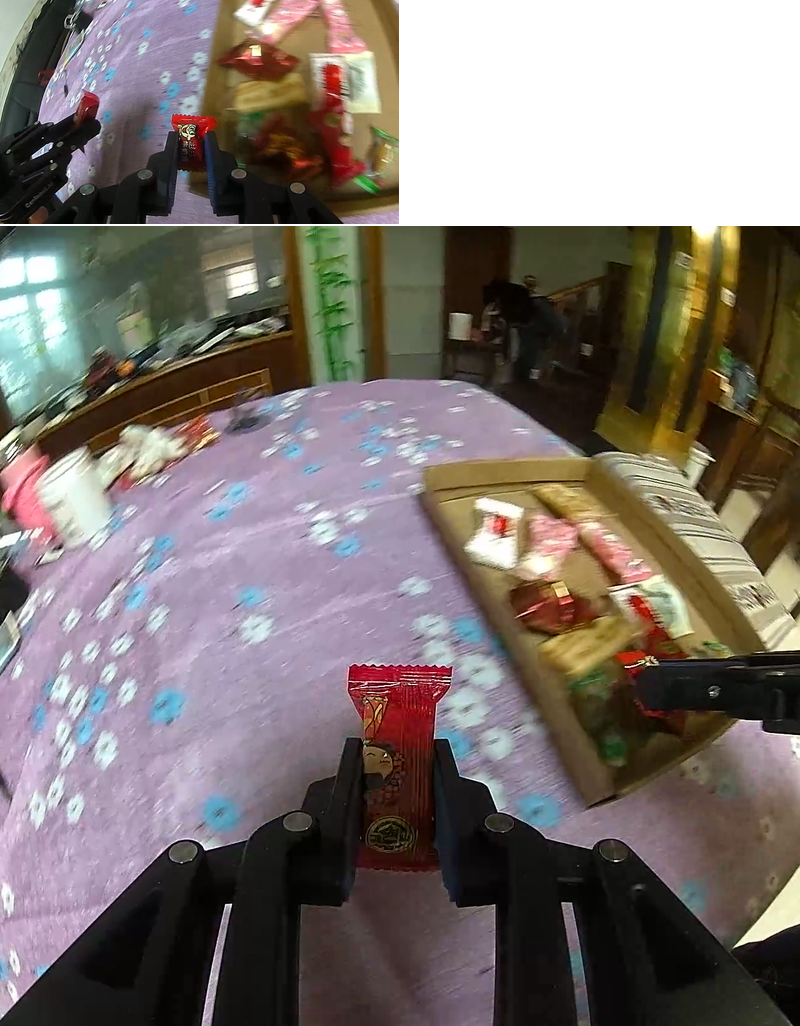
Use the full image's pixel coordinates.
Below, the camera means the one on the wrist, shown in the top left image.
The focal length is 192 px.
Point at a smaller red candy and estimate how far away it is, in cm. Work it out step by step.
Location: (192, 142)
Opposite edges: (189, 171), (194, 115)
Apparent span = sqrt((194 - 189)^2 + (171 - 115)^2) = 56 px
Physical span ≈ 3.7 cm
Distance = focal length * physical span / apparent span = 192 * 3.7 / 56 = 12.7 cm
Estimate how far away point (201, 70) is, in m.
0.239
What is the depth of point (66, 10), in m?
1.256
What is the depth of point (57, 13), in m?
1.192
